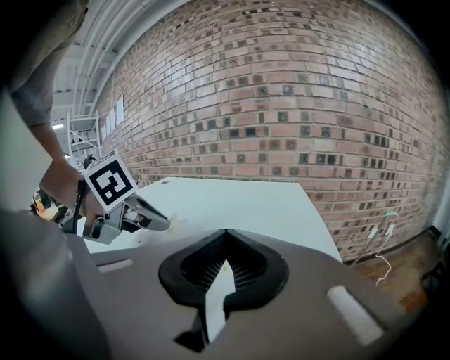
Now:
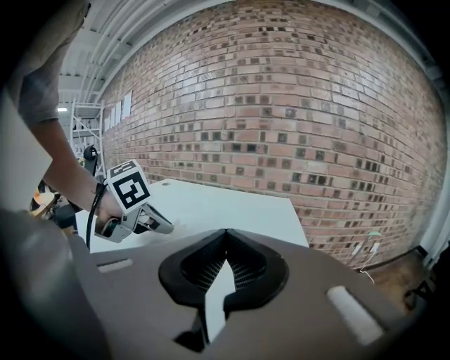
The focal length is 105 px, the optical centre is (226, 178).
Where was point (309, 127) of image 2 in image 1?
[310, 102]
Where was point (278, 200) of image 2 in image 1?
[287, 186]
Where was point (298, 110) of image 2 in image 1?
[295, 85]
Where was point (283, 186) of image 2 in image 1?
[290, 170]
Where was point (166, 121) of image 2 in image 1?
[160, 118]
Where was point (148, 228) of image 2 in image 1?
[138, 225]
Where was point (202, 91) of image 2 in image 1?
[191, 81]
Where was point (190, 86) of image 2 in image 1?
[179, 78]
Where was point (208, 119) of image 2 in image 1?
[201, 108]
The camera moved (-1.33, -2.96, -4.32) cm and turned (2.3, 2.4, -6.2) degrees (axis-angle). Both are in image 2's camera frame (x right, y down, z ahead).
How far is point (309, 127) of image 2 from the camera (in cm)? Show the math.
Same point in image 1: (310, 102)
Lens distortion: too large to triangulate
Depth ≈ 38.7 cm
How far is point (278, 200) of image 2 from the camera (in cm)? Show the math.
Same point in image 1: (287, 186)
Lens distortion: too large to triangulate
Depth ≈ 46.1 cm
